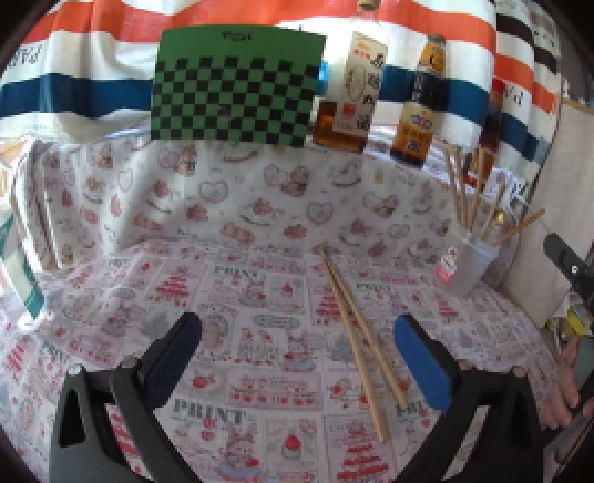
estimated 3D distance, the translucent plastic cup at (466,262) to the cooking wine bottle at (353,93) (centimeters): 26.9
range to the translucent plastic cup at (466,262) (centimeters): 25.6
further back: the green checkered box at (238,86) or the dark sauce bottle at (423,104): dark sauce bottle
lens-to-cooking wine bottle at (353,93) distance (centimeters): 21.6
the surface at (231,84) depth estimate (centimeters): 17.2
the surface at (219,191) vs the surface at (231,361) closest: surface at (231,361)
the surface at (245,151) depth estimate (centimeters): 23.2
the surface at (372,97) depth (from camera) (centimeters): 22.6
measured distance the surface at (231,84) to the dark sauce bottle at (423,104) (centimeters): 26.2
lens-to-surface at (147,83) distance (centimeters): 19.8
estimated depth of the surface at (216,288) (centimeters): 23.0
